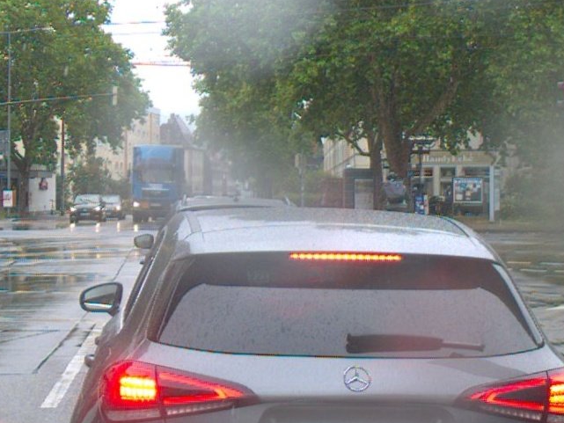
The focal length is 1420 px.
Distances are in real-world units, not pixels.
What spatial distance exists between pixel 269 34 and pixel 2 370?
50.9 meters

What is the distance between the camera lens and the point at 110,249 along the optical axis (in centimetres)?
417

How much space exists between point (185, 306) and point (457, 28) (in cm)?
5773

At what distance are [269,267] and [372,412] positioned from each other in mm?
512

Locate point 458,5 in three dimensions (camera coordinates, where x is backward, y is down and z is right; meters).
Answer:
(-63.49, -8.73, 7.88)

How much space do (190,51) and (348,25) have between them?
24.7 ft

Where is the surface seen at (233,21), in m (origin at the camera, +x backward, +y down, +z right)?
(-66.43, -8.48, -2.28)

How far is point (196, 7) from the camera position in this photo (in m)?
66.5

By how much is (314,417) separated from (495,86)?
70.5 m

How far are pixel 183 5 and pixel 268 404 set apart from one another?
6393cm

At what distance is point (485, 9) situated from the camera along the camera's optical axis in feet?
197

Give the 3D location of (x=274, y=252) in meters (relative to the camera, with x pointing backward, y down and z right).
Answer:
(-4.24, 0.12, -0.03)

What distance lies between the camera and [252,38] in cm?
6308

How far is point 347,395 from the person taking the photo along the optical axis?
4214 millimetres

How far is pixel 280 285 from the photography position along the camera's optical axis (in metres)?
4.27

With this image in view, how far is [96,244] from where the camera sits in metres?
4.23

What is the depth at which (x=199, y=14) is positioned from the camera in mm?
63752

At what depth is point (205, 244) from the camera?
4272 mm
